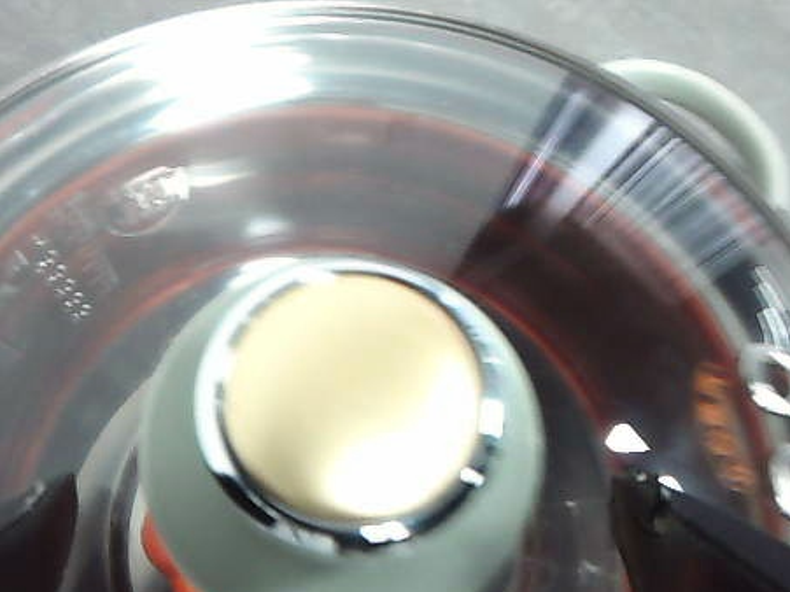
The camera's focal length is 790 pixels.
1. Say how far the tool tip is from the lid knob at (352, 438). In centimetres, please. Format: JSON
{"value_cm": 1.7}
